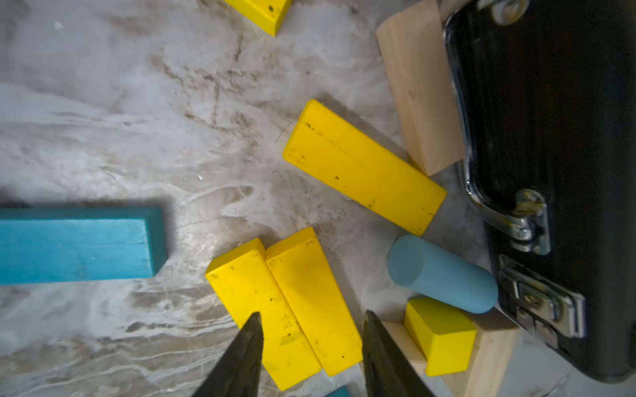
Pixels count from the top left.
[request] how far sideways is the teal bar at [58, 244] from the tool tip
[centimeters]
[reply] left: 11.2 centimeters
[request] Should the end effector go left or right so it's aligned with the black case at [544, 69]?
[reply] right
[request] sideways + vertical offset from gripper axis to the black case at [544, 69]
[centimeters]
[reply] right: 8.7 centimeters / up: 9.1 centimeters
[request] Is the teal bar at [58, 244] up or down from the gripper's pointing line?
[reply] up
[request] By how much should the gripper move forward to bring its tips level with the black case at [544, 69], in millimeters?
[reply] 34 millimeters
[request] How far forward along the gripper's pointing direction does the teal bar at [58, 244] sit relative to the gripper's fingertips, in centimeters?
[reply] 1.5 centimeters
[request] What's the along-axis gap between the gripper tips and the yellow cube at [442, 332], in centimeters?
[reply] 2.4 centimeters
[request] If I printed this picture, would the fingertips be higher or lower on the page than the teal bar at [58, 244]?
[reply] lower
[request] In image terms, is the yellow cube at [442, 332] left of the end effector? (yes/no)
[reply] no
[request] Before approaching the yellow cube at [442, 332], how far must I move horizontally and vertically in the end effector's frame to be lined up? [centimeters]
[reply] right: 7.7 centimeters / down: 4.0 centimeters
